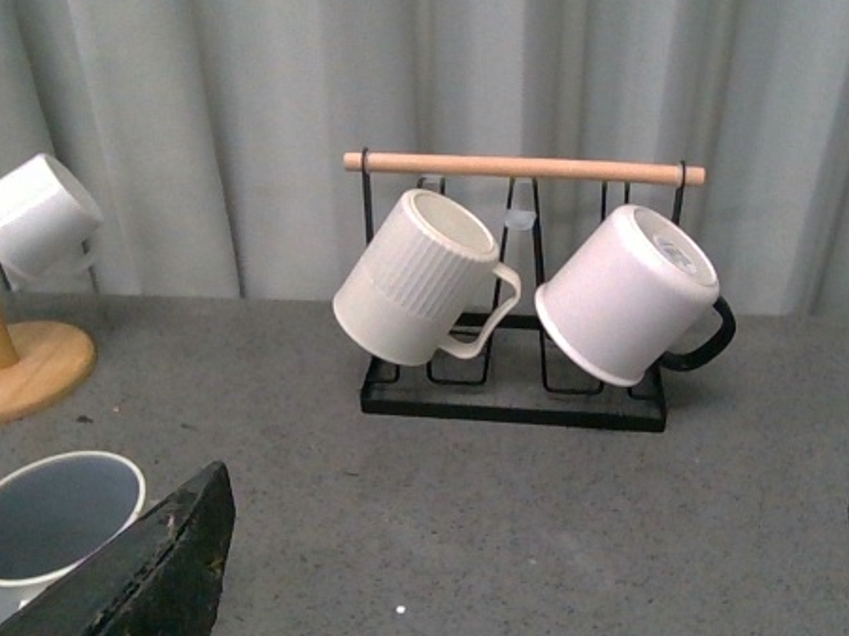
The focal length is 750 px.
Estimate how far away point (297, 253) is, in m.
0.69
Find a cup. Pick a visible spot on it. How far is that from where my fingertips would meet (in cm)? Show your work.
Where the fingertips would meet: at (524, 482), depth: about 10.0 cm
Cup: at (402, 299), depth: about 48.7 cm
Forward = object depth - fingertip depth = 48.7 - 10.0 = 38.7 cm
Right of the fingertips: about -4.9 cm
Down from the fingertips: about -3.2 cm
Total distance = sqrt(forward^2 + right^2 + down^2) = sqrt(38.7^2 + (-4.9)^2 + (-3.2)^2) = 39.1 cm
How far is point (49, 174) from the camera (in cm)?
52.7
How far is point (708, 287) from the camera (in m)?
0.46
